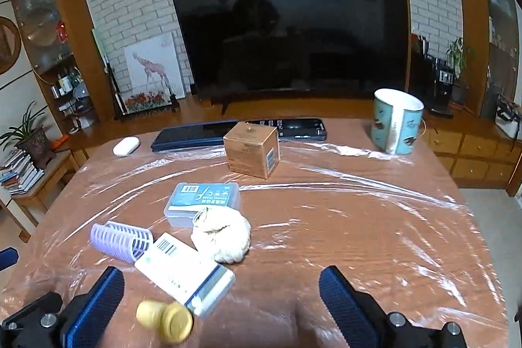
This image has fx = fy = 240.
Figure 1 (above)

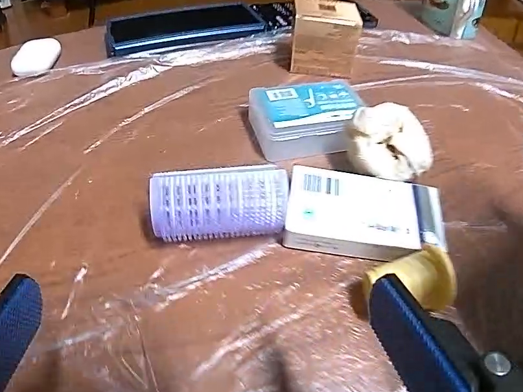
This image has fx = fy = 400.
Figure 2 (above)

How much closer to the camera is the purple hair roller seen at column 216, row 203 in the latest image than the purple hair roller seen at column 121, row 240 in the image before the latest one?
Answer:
31 millimeters
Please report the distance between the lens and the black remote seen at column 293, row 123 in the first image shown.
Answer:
387 millimeters
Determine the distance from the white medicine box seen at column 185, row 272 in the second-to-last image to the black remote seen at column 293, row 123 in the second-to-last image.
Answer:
310 millimeters
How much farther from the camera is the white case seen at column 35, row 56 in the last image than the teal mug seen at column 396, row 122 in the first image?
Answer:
92 millimeters
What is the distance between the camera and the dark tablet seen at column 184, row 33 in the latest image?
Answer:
362 millimeters
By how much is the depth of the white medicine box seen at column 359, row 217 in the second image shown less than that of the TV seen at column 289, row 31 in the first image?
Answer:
715 millimeters
